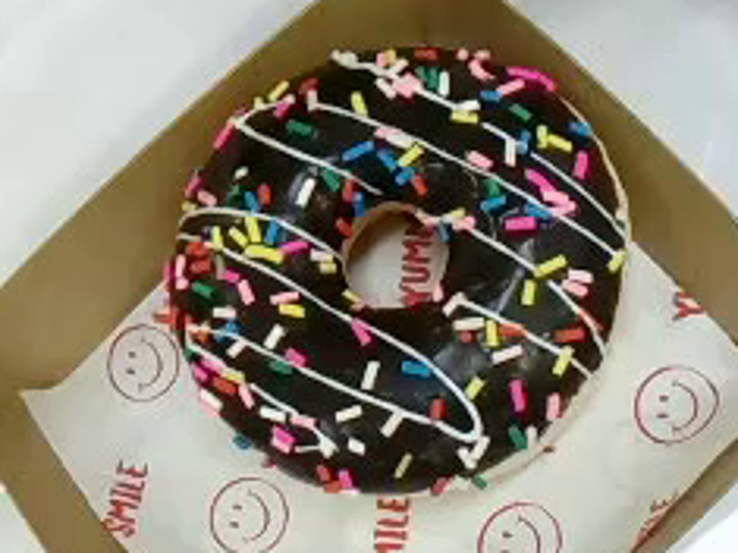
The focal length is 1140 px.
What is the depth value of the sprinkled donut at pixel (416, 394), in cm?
20.7 cm.

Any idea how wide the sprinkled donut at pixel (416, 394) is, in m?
0.091 m.

